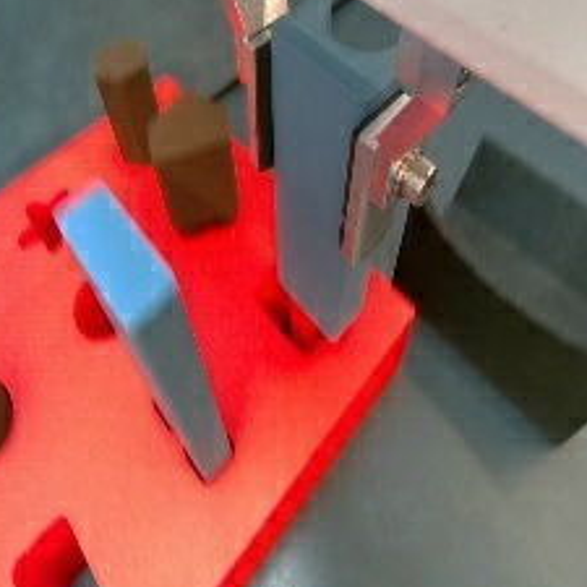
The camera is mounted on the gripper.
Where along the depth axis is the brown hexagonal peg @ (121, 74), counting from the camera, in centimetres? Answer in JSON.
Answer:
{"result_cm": 22.9}
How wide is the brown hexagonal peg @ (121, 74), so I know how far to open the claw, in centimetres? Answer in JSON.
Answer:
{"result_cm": 2.8}
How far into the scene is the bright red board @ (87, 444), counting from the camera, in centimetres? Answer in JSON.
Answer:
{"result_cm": 18.7}
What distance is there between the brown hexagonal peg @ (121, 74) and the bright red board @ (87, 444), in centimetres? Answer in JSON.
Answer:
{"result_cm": 15.0}
